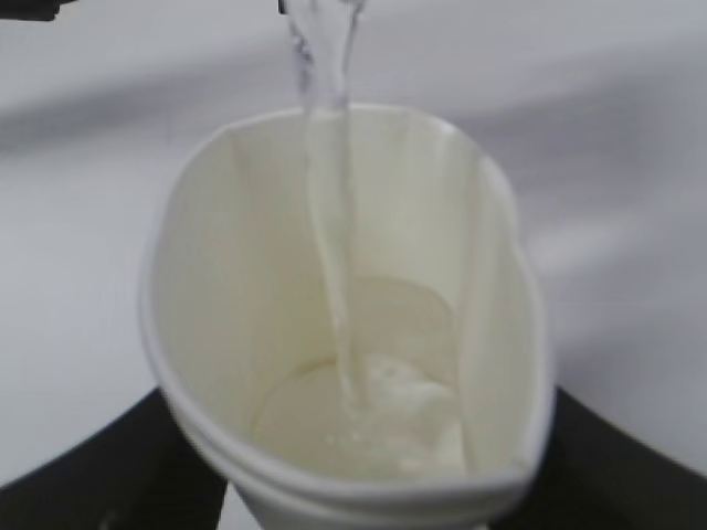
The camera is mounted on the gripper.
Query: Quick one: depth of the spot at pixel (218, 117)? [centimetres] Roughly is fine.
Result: From the viewpoint of this photo, the spot at pixel (218, 117) is 39cm away.
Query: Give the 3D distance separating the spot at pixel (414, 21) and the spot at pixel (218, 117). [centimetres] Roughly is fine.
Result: In the real scene, the spot at pixel (414, 21) and the spot at pixel (218, 117) are separated by 19cm, point to point.
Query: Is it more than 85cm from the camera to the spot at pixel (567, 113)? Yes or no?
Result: No
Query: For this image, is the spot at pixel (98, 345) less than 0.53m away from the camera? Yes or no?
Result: Yes
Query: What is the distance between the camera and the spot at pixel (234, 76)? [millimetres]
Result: Seen from the camera, the spot at pixel (234, 76) lies at a depth of 432mm.
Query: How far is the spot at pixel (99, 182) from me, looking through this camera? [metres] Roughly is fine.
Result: The estimated depth of the spot at pixel (99, 182) from the camera is 0.36m.
